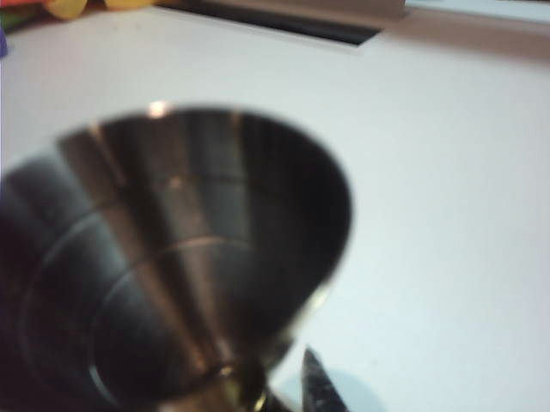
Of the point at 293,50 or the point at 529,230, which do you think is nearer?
the point at 529,230

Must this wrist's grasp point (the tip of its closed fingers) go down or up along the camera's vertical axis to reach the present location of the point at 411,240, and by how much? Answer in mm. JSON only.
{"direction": "up", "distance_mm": 19}

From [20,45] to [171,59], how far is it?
9.30 inches

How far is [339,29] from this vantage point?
43.3 cm

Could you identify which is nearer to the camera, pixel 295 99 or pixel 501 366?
pixel 501 366

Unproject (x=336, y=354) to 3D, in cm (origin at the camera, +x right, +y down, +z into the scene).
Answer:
(2.2, 5.9, 15.4)

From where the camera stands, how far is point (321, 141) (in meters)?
0.256

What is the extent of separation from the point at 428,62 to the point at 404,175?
0.553ft

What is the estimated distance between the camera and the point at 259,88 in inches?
13.35

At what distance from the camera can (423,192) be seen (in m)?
0.221

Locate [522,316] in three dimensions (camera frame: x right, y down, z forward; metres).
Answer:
(0.099, 0.045, 0.159)

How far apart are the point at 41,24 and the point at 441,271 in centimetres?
62.9

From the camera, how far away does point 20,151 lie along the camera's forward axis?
29.3 centimetres

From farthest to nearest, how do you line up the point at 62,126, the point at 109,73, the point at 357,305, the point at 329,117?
the point at 109,73 → the point at 62,126 → the point at 329,117 → the point at 357,305

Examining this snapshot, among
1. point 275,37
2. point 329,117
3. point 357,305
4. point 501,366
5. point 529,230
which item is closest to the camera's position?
point 501,366

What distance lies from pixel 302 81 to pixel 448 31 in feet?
0.573

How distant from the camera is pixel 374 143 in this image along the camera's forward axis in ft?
0.858

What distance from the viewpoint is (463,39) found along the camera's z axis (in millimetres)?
379

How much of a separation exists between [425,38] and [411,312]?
32.2 centimetres

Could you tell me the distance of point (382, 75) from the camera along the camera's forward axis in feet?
1.106

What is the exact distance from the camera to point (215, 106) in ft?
1.057

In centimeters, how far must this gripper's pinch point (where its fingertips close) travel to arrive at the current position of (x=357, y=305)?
8.6

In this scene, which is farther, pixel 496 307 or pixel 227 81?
pixel 227 81

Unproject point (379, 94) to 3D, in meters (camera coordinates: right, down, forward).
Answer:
(0.079, -0.088, 0.312)

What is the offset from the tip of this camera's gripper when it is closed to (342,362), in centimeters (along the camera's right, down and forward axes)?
(3.3, 2.4, 5.5)

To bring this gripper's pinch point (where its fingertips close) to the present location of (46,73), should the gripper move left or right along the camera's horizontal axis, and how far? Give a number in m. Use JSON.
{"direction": "left", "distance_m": 0.234}

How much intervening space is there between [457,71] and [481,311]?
23.8 centimetres
